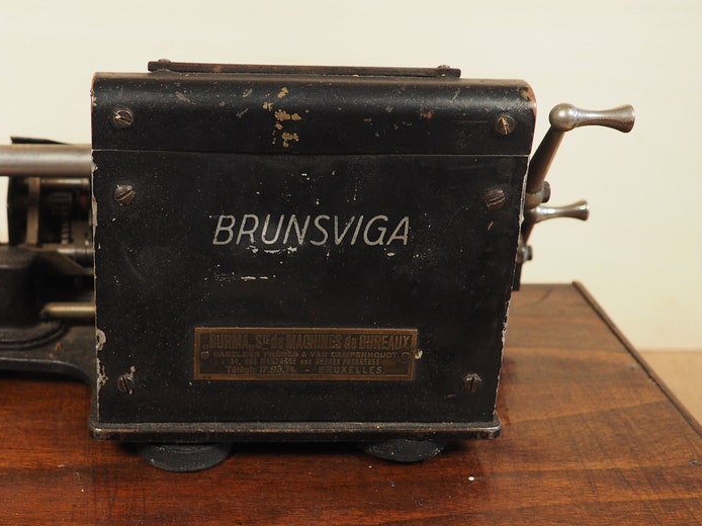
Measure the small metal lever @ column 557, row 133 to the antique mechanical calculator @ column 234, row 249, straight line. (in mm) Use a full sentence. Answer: distance from the small metal lever @ column 557, row 133 to the antique mechanical calculator @ column 234, row 249 is roughly 128 mm
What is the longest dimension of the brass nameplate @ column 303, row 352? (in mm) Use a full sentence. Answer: The physical length of the brass nameplate @ column 303, row 352 comes to roughly 78 mm.
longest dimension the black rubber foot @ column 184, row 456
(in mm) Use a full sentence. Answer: Measured end to end, the black rubber foot @ column 184, row 456 is approximately 32 mm.
